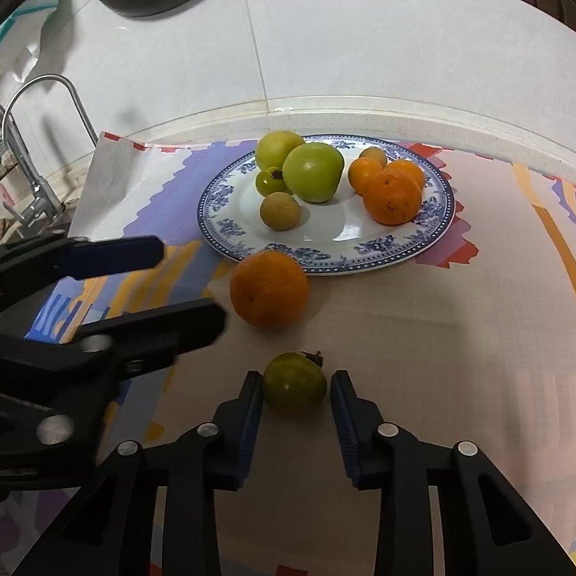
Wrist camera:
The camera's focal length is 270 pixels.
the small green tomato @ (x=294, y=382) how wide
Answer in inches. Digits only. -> 1.1
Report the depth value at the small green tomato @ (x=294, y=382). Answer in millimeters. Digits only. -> 107
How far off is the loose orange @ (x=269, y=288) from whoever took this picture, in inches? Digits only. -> 5.0
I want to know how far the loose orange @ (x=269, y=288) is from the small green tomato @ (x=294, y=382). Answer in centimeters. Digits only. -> 4.5
